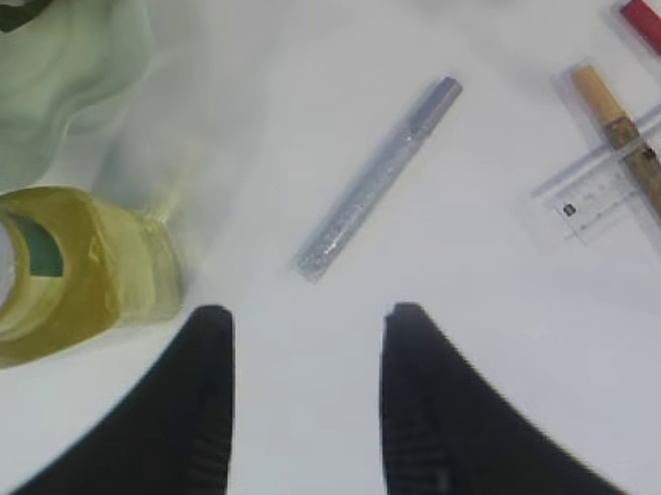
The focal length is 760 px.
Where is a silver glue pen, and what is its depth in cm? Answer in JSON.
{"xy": [376, 178], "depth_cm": 39.5}
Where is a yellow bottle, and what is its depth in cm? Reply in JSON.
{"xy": [28, 268], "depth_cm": 22.5}
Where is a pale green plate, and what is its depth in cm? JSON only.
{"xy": [90, 44], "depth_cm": 41.8}
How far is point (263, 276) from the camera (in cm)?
39.7
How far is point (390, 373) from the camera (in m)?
0.106
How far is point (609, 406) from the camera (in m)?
0.376
